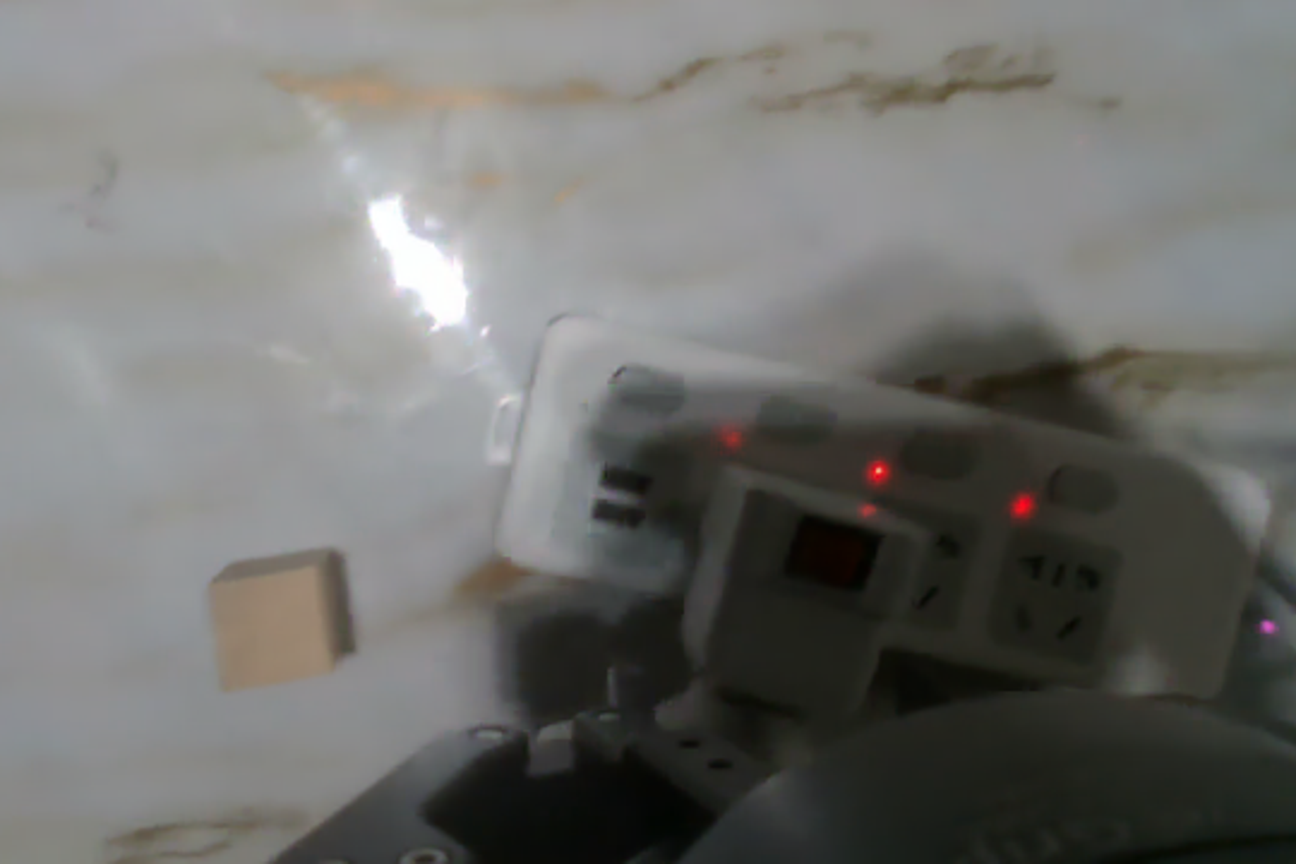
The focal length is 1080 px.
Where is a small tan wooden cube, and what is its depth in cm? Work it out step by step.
Pixel: (277, 596)
Opposite edges: (214, 628), (347, 609)
Apparent span = √((347 − 214)² + (628 − 609)²) = 134 px
True span ≈ 3.9 cm
Distance from the camera = focal length × true span / apparent span = 1080 × 3.9 / 134 = 31.4 cm
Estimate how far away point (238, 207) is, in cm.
31.3
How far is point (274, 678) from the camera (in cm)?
29.5
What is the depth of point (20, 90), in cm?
30.6
